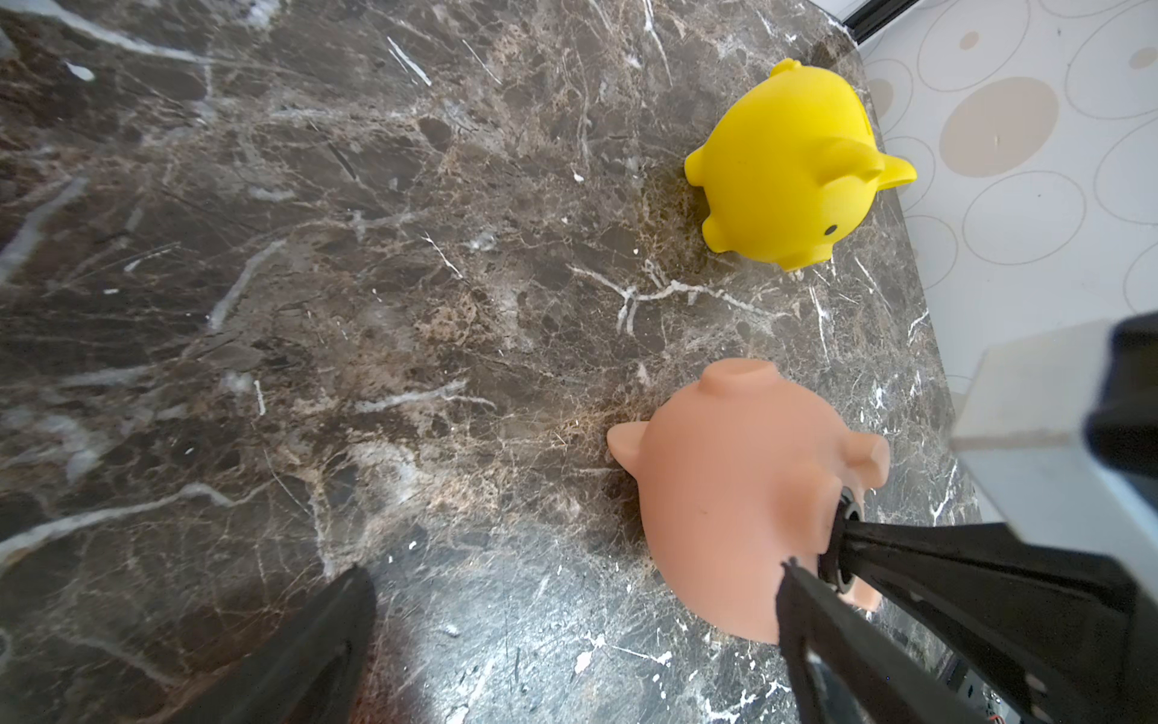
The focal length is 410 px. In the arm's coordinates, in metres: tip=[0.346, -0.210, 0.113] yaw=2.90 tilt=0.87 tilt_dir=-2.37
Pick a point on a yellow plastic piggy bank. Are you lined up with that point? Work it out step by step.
Yellow plastic piggy bank: pixel (790, 169)
Where the gripper would land if lowered vertically: (450, 533)
Gap right in the picture ≈ 0.170 m
Gap up in the picture ≈ 0.189 m
Picture right, in the arm's axes = (cos(yaw), sin(yaw)) = (cos(2.90), sin(2.90)) = (-0.971, 0.239)
Picture up, in the arm's axes = (-sin(yaw), cos(yaw)) = (-0.239, -0.971)
Move = gap right × picture right + gap up × picture up = 0.170 × (-0.971, 0.239) + 0.189 × (-0.239, -0.971) = (-0.210, -0.143) m
Goal = tip + move = (0.346, -0.210) + (-0.210, -0.143) = (0.136, -0.353) m
Length of the move = √((-0.210)² + (-0.143)²) = 0.254 m
Lined up (within 0.02 m)? 0.254 ≥ 0.02, so no
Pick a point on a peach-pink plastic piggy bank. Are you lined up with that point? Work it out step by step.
Peach-pink plastic piggy bank: pixel (745, 456)
Where the gripper would land if lowered vertically: (450, 533)
Gap right in the picture ≈ 0.094 m
Gap up in the picture ≈ 0.029 m
Picture right, in the arm's axes = (cos(yaw), sin(yaw)) = (cos(2.90), sin(2.90)) = (-0.971, 0.239)
Picture up, in the arm's axes = (-sin(yaw), cos(yaw)) = (-0.239, -0.971)
Move = gap right × picture right + gap up × picture up = 0.094 × (-0.971, 0.239) + 0.029 × (-0.239, -0.971) = (-0.098, -0.006) m
Goal = tip + move = (0.346, -0.210) + (-0.098, -0.006) = (0.248, -0.216) m
Length of the move = √((-0.098)² + (-0.006)²) = 0.098 m
Lined up (within 0.02 m)? 0.098 ≥ 0.02, so no
